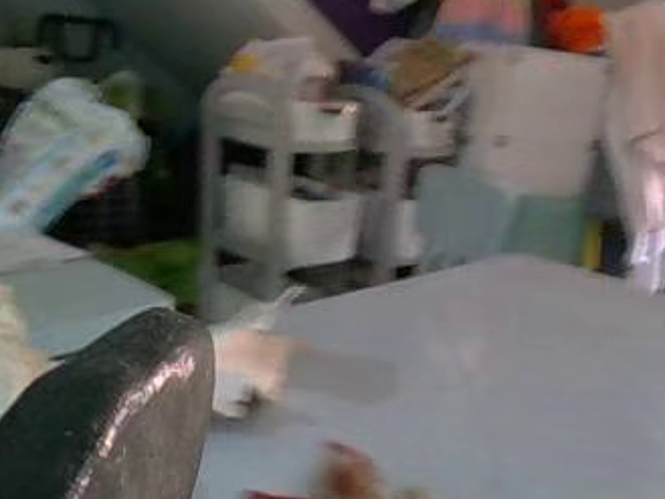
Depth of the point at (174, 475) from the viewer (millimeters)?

~86 millimeters

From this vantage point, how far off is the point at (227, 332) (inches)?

~17.3 inches

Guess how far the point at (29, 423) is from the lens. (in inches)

~2.8 inches

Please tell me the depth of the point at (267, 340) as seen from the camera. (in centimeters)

~47.3 centimeters

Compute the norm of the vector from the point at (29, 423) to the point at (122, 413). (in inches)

~0.3 inches

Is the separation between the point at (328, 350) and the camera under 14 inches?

Nope

